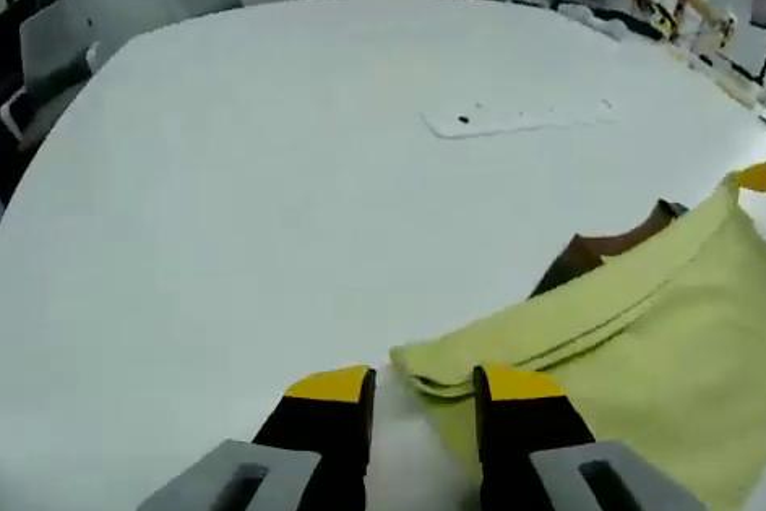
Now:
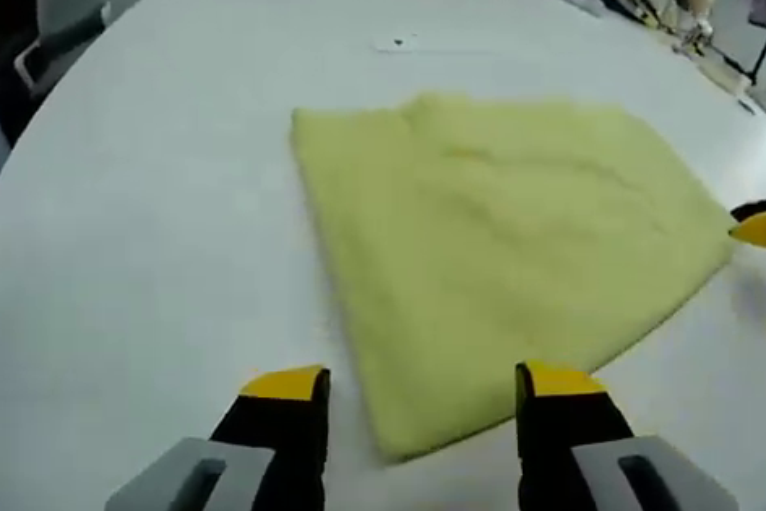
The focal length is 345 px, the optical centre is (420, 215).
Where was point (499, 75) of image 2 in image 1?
[589, 159]
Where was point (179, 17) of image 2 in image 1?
[163, 74]
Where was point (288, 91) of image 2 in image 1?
[339, 223]
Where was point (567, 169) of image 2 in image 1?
[694, 302]
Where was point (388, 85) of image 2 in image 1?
[477, 199]
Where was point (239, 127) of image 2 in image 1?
[281, 302]
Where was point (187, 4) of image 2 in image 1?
[173, 54]
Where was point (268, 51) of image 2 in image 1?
[290, 138]
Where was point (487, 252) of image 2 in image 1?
[649, 454]
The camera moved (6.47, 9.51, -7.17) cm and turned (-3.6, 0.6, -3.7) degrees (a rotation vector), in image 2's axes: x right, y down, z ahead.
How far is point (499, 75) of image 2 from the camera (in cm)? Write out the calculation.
In image 1: (589, 159)
Lens distortion: too large to triangulate
Depth ≈ 34.6 cm
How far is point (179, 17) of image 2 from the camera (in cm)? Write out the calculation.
In image 1: (163, 74)
Lens distortion: too large to triangulate
Depth ≈ 38.7 cm
